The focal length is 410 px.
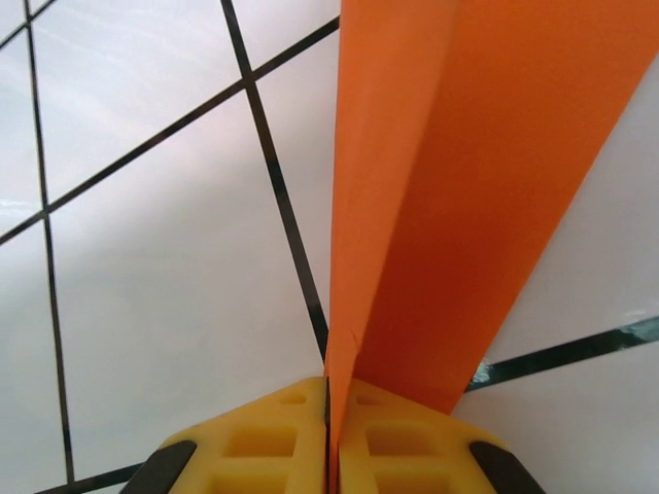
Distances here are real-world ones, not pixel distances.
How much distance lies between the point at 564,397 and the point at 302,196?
0.247 ft

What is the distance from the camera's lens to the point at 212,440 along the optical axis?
0.06m

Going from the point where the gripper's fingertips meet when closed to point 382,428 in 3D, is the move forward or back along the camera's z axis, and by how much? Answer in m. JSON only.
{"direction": "back", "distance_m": 0.024}

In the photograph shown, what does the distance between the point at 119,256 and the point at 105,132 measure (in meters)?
0.05

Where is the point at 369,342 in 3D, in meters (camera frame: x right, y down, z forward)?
(0.009, 0.021, 0.092)

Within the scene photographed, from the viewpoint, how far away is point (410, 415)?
0.07 metres

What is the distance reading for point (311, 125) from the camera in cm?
11.3

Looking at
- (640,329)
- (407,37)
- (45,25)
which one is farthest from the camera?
(45,25)

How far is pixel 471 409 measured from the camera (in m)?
0.09

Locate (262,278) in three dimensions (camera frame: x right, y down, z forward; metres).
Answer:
(-0.018, 0.008, 0.111)

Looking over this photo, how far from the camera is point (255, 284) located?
11.2 centimetres

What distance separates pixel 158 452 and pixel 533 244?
0.08m

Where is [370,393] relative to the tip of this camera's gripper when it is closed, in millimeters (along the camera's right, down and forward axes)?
(7, -5, -13)

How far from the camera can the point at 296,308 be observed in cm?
10.6

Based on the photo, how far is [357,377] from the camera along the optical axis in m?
0.09

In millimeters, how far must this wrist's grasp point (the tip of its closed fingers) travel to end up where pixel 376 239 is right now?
38

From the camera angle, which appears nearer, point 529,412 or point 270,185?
point 529,412

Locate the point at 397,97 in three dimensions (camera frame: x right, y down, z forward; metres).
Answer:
(0.017, -0.036, 0.096)

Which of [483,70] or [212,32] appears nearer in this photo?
[483,70]

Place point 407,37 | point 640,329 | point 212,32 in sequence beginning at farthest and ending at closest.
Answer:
1. point 212,32
2. point 407,37
3. point 640,329

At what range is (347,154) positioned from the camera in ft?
0.35

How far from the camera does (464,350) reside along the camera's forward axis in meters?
0.09

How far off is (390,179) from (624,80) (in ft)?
0.17

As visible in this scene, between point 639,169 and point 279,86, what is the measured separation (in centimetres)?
9.1

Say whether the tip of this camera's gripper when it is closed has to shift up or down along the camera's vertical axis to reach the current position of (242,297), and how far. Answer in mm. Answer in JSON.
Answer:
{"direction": "up", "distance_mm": 21}

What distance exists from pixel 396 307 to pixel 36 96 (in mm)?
183

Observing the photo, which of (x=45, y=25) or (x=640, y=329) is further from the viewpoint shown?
(x=45, y=25)
